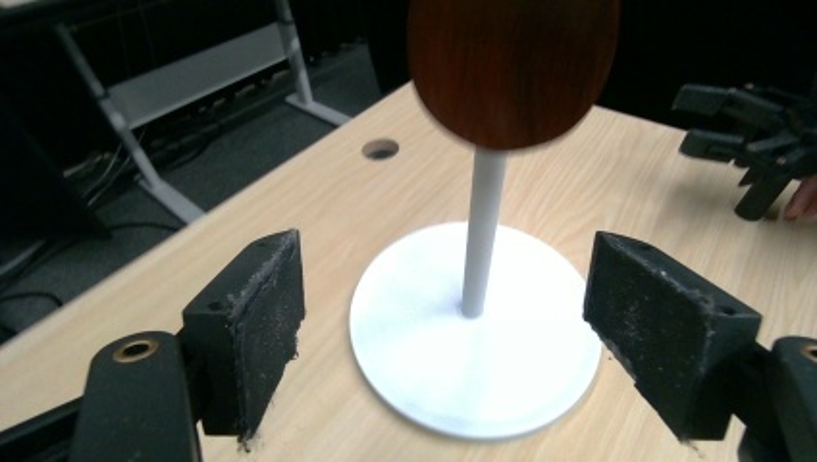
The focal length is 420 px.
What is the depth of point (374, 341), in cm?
33.7
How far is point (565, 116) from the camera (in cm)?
18.5
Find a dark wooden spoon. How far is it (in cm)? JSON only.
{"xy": [511, 56], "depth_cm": 17.4}
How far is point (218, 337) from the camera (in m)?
0.066
